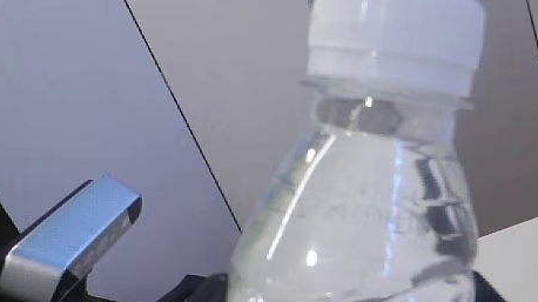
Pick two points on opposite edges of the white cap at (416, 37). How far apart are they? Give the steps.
Physical size ≈ 3.1 cm
Endpoints: (311, 25), (482, 45)
Size in the image = √((482 - 311)² + (45 - 25)²) = 172 px
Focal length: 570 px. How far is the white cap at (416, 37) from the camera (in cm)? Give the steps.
Depth = focal length × physical size / size in the image = 570 × 3.1 / 172 = 10.3 cm
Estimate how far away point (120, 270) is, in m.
1.40
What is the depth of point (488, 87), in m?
1.30
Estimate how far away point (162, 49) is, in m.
1.27
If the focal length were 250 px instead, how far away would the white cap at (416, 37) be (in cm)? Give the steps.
Depth = focal length × physical size / size in the image = 250 × 3.1 / 172 = 4.5 cm
